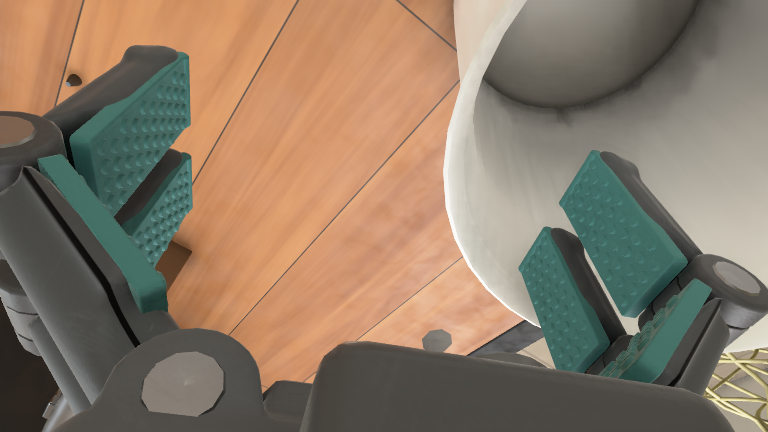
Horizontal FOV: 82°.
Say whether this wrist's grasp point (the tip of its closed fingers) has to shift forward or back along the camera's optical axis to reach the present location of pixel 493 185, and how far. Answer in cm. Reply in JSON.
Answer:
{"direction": "forward", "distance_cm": 7.1}

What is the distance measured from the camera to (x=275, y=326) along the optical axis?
1.842ft

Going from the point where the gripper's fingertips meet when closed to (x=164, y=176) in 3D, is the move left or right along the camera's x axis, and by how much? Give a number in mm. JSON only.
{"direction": "left", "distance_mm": 58}

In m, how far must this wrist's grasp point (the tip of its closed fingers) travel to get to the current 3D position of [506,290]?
0.075

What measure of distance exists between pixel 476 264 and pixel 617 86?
247 millimetres

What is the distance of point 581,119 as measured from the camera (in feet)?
1.074

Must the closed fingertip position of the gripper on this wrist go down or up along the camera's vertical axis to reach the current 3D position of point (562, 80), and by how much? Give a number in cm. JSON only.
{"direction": "up", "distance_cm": 9.0}

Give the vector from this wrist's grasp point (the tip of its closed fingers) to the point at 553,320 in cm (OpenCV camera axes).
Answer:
(5.1, 4.3, -0.3)

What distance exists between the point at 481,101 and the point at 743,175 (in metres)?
0.145

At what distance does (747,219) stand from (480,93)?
164 millimetres

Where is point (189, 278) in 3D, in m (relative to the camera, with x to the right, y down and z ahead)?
(-0.228, 0.073, 0.519)

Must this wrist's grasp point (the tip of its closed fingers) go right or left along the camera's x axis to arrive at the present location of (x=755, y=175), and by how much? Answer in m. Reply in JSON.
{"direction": "right", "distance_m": 0.181}

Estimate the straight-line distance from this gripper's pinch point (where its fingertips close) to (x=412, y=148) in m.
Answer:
0.256

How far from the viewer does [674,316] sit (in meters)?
0.079

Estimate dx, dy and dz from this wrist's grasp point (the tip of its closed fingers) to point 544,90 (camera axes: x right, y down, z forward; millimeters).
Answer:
(123, -85, 203)

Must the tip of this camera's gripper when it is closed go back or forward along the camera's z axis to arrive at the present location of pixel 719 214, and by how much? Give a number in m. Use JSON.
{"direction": "forward", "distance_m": 0.081}

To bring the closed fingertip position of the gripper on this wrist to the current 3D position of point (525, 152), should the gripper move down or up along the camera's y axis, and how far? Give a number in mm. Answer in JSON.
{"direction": "up", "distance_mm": 29}

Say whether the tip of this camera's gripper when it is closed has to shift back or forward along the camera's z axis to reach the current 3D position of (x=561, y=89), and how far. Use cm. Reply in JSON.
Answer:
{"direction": "forward", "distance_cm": 20.1}

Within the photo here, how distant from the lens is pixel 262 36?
1.108ft

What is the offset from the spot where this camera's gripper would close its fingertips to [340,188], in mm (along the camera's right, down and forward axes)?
(-41, -15, 284)
